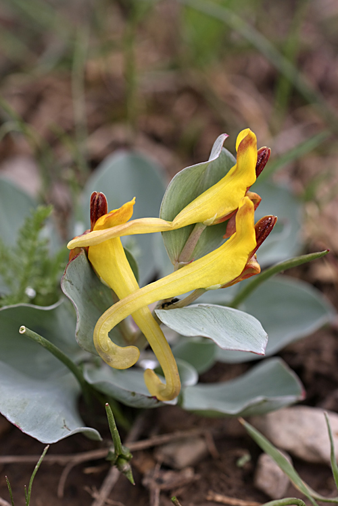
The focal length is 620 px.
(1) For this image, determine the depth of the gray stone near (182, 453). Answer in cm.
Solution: 11.5cm
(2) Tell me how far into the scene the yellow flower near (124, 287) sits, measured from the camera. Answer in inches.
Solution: 3.6in
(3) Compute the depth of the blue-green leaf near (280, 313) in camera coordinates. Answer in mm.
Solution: 135mm
